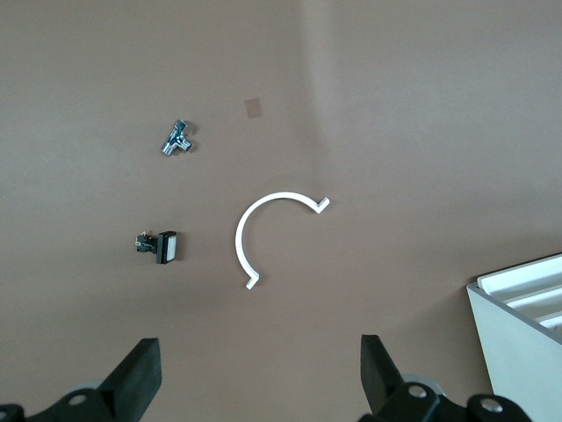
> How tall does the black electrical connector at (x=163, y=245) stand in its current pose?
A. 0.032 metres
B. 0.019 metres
A
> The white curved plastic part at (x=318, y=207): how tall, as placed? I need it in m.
0.022 metres
